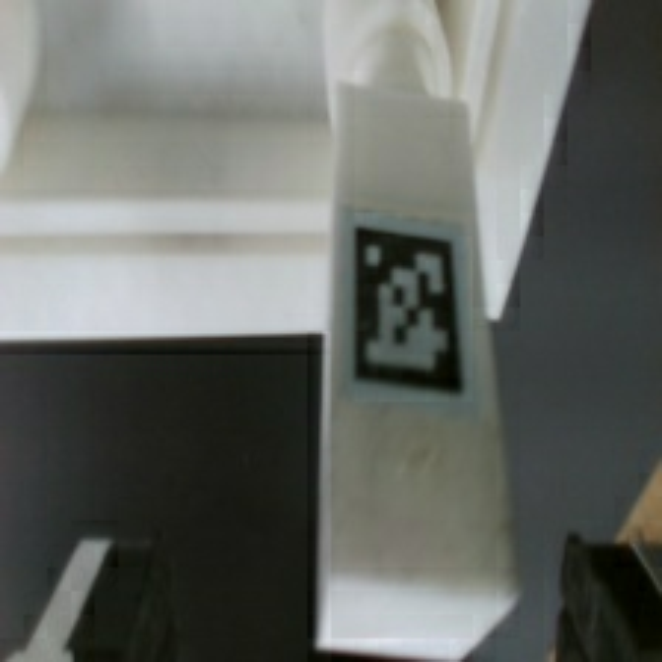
depth excess of the point at (x=13, y=134) over the point at (x=441, y=486)	4.0 cm
distance from camera to the point at (x=31, y=580)	27.2 cm
point-to-point distance the point at (x=48, y=240)–the point at (x=13, y=134)	1.9 cm
depth at the point at (x=16, y=344)	19.3 cm
the point at (x=409, y=211) → the point at (x=31, y=580) length	27.7 cm
the point at (x=409, y=211) compared to the point at (x=530, y=158), nearer	The point at (x=409, y=211)
point-to-point distance the point at (x=530, y=158)–the point at (x=441, y=486)	8.1 cm
